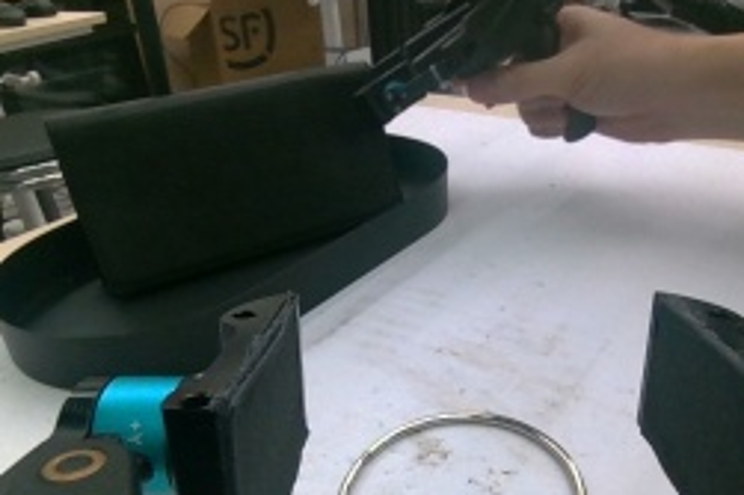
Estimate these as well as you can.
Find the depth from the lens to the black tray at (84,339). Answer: It's roughly 27.1 cm from the lens.
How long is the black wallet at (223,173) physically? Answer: 18.6 cm, roughly.
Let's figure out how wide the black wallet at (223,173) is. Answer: Somewhere near 10.0 cm.
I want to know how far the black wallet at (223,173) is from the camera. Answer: Its depth is about 38.0 cm.
